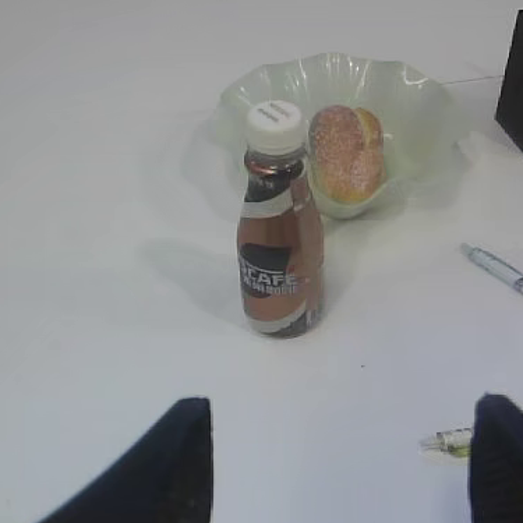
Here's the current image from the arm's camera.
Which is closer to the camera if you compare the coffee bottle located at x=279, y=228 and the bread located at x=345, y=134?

the coffee bottle

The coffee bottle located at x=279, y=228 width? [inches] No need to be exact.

around 2in

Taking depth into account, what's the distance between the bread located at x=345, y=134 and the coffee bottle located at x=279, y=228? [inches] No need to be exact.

around 7in

